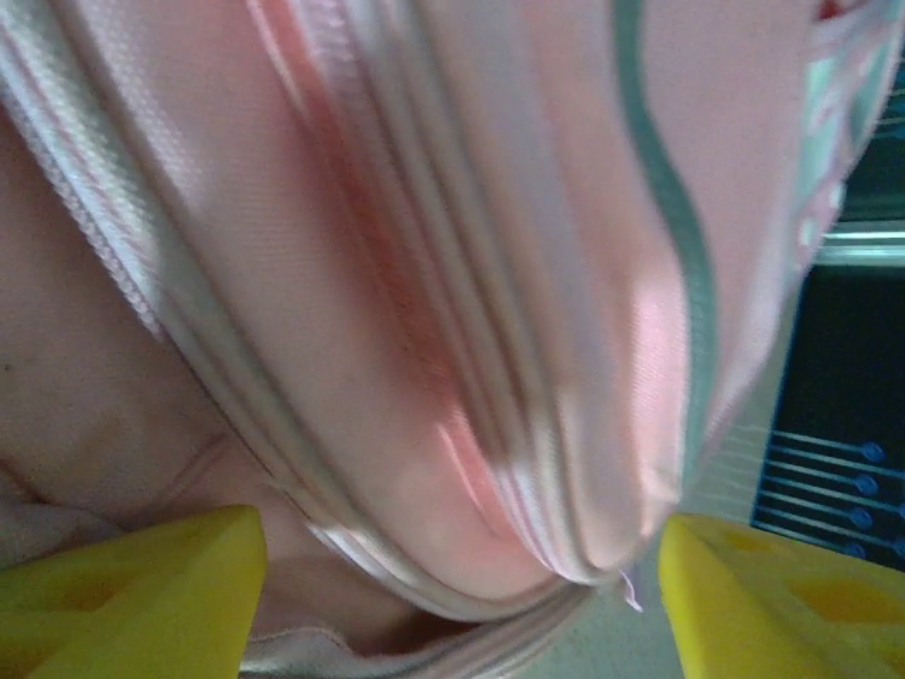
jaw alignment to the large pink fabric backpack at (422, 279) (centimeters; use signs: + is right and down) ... [-0.6, -4.2]
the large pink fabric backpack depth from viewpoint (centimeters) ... 8.7
